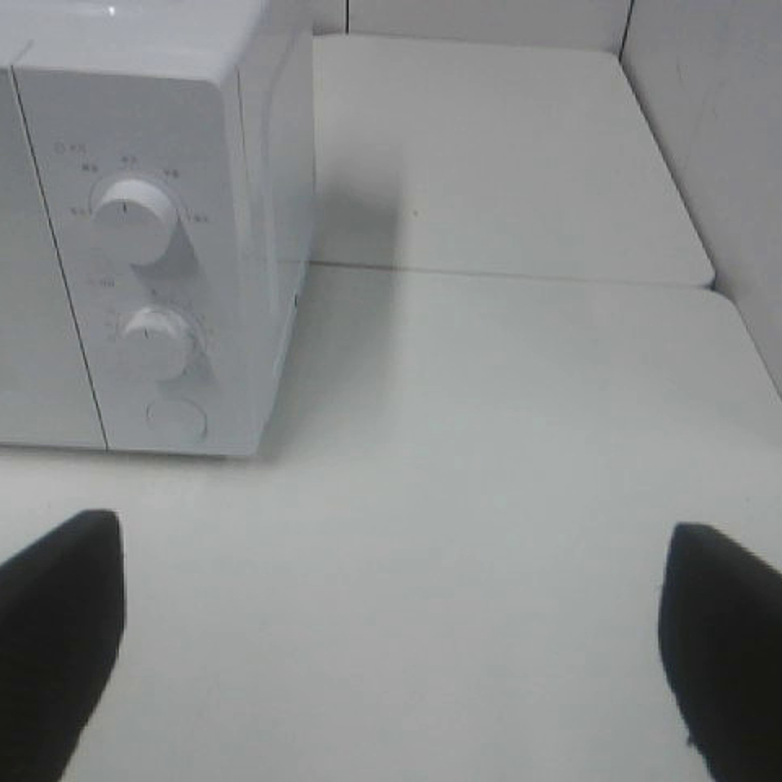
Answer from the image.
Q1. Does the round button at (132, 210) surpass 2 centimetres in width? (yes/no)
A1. Yes

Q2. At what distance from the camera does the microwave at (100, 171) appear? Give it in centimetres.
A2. 37.0 centimetres

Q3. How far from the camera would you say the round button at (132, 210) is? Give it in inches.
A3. 14.6 inches

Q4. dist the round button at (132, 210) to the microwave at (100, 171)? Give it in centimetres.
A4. 2.3 centimetres

